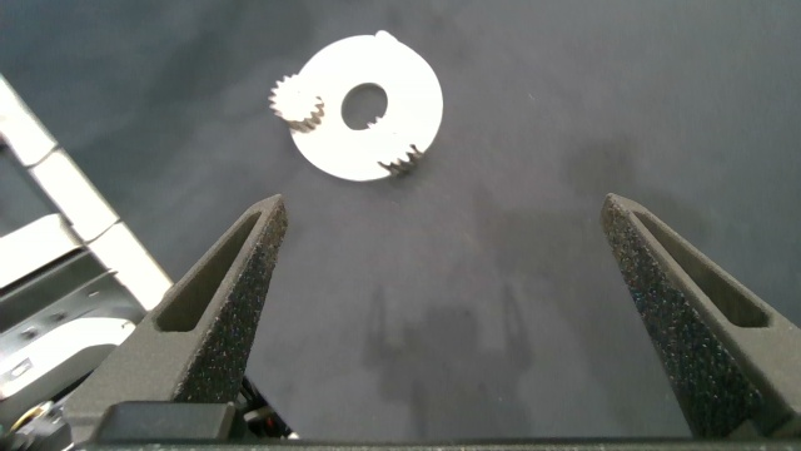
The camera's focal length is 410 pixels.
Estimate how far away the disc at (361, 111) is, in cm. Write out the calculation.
True span ≈ 13.5 cm
Opposite edges: (311, 162), (417, 55)
Span in the image = √((417 - 311)² + (162 - 55)²) = 151 px
Distance = focal length × true span / span in the image = 410 × 13.5 / 151 = 36.7 cm
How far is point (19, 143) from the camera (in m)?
0.432
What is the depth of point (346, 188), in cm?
36.1
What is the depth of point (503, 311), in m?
0.326
